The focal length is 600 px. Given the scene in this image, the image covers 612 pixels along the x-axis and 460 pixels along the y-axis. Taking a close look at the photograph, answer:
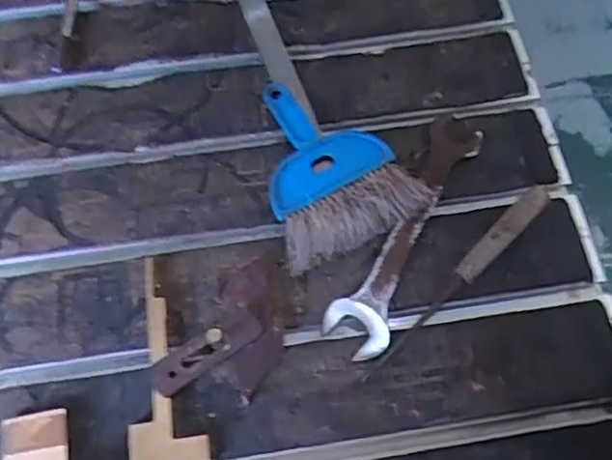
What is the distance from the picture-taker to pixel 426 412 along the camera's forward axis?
48.6 cm

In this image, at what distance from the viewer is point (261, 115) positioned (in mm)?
591

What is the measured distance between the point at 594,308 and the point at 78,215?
0.471 m

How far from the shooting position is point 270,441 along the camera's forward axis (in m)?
0.479

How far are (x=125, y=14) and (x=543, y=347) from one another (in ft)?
1.737

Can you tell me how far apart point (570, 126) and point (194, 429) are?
4.232ft

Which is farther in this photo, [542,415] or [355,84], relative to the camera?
[355,84]

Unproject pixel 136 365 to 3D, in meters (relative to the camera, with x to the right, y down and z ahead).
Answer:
(-0.145, 0.116, 0.508)

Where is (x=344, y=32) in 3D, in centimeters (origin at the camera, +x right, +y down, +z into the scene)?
(4.7, -24.5, 73.8)

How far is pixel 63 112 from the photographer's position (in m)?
0.585

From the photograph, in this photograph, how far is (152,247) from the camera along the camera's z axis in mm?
548

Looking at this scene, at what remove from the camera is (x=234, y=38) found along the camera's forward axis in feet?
2.148

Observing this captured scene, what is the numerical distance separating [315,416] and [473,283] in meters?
0.176

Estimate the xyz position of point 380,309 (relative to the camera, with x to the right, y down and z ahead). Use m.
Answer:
(0.065, 0.069, 0.517)

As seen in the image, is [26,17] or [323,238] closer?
[323,238]

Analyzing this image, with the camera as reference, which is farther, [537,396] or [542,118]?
[542,118]

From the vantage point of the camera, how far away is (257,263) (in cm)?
53.3

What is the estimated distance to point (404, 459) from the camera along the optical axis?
0.472 m

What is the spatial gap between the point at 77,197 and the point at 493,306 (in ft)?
1.290

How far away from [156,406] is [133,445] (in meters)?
0.034

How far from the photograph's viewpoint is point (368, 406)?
1.609 feet
